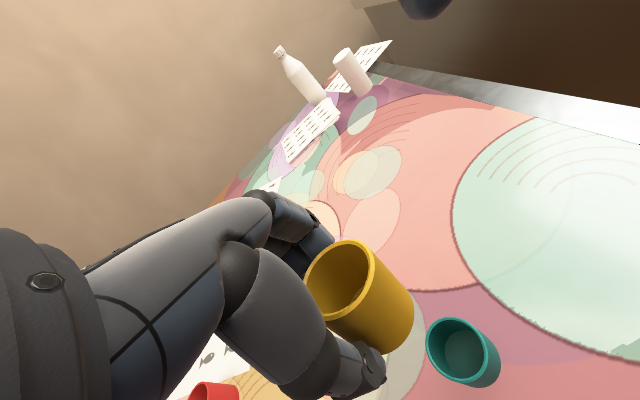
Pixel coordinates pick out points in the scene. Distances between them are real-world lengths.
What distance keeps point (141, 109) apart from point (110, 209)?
0.65 metres

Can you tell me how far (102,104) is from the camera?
1.18 m

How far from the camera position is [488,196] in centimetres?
33.7

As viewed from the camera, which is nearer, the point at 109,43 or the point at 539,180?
the point at 539,180

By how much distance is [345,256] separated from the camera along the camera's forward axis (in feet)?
0.45

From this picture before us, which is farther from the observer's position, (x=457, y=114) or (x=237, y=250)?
(x=457, y=114)

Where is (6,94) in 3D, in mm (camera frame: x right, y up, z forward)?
(-1352, 455, 1070)

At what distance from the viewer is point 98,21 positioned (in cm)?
103.2

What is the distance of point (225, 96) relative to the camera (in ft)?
4.30

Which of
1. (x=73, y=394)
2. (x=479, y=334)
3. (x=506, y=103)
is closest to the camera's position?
(x=73, y=394)

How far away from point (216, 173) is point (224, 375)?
1237 mm

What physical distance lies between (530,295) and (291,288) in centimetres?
29.9

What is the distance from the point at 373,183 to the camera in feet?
1.63

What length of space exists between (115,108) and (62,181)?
1.678 ft

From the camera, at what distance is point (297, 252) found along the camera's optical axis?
0.496 ft

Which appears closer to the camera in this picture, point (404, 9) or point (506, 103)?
point (404, 9)

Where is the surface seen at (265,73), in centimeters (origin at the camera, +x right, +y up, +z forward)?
(-28.7, 66.7, 130.8)

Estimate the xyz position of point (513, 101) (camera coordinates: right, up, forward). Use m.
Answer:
(0.313, 0.159, 0.401)

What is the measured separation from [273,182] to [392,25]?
0.85 metres

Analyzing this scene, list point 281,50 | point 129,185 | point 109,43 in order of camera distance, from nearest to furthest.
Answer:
1. point 281,50
2. point 109,43
3. point 129,185

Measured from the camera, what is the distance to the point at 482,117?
1.350ft

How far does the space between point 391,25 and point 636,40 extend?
803 millimetres

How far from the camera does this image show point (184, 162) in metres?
1.43
